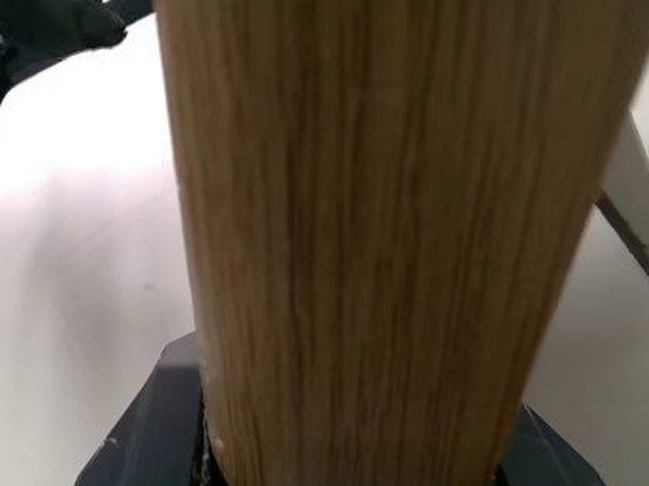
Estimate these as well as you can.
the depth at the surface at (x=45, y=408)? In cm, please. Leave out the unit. 18.6
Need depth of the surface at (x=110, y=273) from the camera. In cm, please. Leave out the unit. 23.7
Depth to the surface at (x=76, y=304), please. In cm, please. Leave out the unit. 22.9
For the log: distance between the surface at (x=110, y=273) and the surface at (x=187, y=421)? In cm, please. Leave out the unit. 18.8
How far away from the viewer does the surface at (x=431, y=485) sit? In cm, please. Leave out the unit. 5.9
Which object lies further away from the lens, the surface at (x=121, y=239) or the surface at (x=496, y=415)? surface at (x=121, y=239)
